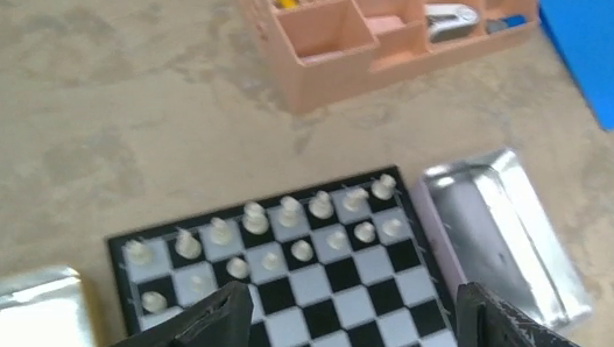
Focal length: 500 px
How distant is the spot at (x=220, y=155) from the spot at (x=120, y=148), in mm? 92 mm
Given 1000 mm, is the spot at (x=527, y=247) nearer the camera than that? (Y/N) Y
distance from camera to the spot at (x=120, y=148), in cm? 51.4 cm
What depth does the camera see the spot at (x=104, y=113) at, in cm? 52.8 cm
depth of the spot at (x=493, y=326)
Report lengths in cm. 10.6 cm
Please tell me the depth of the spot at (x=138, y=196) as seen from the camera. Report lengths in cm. 49.4 cm
